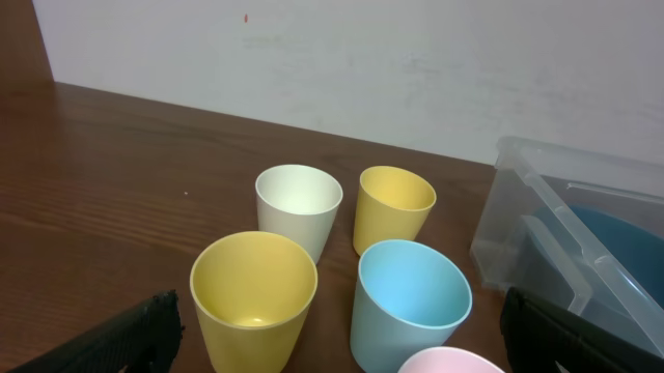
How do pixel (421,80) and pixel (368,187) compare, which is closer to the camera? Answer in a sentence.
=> That's pixel (368,187).
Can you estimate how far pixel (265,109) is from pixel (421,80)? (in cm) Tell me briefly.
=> Roughly 26.7 centimeters.
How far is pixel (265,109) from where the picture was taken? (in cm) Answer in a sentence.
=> The camera is 58.7 centimeters from pixel (265,109).
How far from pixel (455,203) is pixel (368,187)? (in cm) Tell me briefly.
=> About 19.0 centimeters.
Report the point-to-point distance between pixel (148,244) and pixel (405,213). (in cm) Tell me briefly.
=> Straight line: 24.4 centimeters.
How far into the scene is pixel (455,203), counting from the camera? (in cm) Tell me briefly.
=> Approximately 47.9 centimeters.
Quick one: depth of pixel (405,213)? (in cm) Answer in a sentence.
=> That's 29.7 centimeters.
